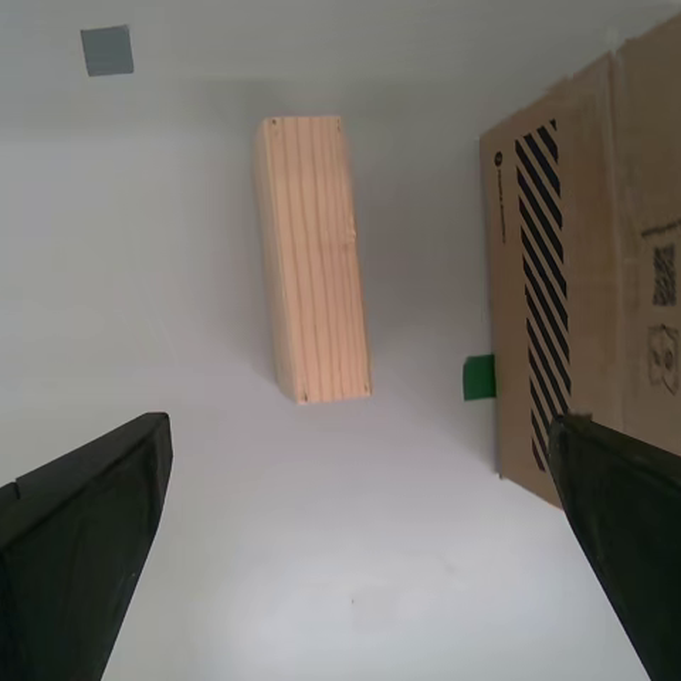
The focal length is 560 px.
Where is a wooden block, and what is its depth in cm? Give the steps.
Location: (302, 176)
Endpoints: (297, 118), (325, 401)
Apparent span = sqrt((325 - 297)**2 + (401 - 118)**2) = 284 px
Actual span ~ 12.3 cm
Distance from the camera = focal length * actual span / apparent span = 560 * 12.3 / 284 = 24.3 cm
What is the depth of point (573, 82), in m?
0.23
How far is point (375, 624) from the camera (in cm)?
32.3
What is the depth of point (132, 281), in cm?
29.0
